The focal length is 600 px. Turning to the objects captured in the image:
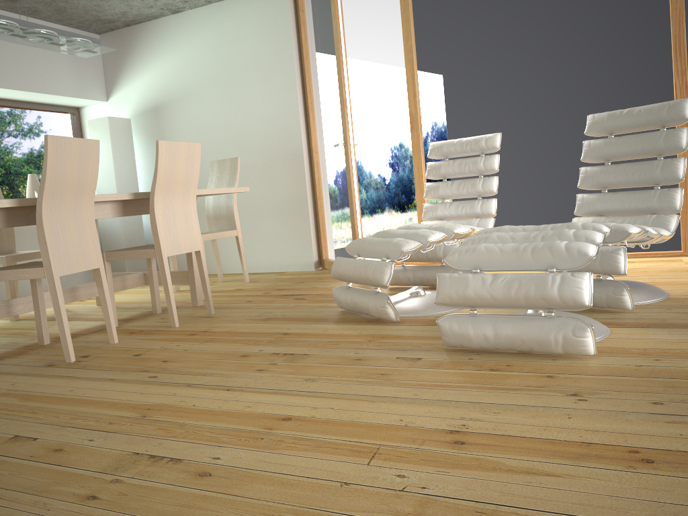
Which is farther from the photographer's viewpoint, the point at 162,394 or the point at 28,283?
the point at 28,283

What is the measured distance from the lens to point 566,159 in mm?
4370

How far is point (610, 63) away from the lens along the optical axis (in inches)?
165

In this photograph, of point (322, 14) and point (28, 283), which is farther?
point (28, 283)

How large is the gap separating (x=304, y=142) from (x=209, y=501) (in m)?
4.10

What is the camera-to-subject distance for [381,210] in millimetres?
27039

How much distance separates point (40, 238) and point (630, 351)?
96.7 inches

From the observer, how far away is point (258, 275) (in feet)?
17.1

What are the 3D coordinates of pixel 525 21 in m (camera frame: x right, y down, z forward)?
(1.34, -1.61, 4.39)

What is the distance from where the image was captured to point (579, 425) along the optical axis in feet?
4.96

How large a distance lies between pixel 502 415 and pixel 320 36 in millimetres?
3750

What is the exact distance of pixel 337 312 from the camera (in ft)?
10.7

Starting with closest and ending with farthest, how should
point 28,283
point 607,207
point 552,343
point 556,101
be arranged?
point 552,343, point 607,207, point 556,101, point 28,283

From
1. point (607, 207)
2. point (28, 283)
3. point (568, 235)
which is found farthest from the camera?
point (28, 283)

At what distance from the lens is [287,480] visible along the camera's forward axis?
1.37 metres

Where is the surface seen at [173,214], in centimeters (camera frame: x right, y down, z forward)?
(-96, -14, 336)

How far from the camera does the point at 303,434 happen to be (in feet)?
5.32

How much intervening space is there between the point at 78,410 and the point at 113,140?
401 cm

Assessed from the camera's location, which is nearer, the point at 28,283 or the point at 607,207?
the point at 607,207

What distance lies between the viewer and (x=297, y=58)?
5107 mm

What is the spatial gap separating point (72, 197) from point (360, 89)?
24.2 meters

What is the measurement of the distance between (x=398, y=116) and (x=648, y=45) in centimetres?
2456

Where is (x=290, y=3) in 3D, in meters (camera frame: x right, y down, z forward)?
(-0.45, -2.01, 5.05)
